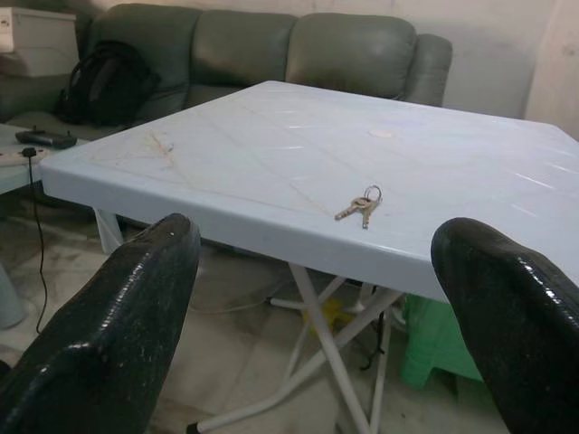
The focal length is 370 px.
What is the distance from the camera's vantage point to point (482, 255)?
7.9cm

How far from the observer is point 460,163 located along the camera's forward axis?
1.837ft

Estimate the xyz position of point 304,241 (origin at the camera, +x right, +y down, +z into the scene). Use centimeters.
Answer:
(1.6, 2.7, 34.6)

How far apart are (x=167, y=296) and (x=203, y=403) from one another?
101.6cm

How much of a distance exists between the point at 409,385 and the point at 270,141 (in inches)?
33.02

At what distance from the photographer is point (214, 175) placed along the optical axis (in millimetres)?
443

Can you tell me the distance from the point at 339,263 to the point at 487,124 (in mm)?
693

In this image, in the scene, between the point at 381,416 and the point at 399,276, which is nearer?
the point at 399,276

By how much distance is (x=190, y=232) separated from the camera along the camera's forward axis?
0.304 ft

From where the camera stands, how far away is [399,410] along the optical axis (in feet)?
3.137

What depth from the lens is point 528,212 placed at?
1.356 ft

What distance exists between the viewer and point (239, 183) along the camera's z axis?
1.408 ft

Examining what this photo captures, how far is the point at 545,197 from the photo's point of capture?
0.459 metres

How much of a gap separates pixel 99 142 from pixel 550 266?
55.5 centimetres

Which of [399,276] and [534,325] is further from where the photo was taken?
[399,276]

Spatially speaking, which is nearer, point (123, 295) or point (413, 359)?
point (123, 295)

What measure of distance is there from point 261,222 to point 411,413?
0.861m

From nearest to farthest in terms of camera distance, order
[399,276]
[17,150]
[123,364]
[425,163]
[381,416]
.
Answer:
1. [123,364]
2. [399,276]
3. [425,163]
4. [381,416]
5. [17,150]

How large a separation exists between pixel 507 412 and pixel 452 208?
368 millimetres

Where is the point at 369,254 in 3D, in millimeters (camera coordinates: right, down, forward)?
(75, 37, 330)

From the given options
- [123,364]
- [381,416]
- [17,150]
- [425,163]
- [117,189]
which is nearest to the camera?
[123,364]

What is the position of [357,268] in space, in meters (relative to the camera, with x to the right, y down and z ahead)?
(0.065, 0.051, 0.337)

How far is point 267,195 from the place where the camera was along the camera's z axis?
0.404 m
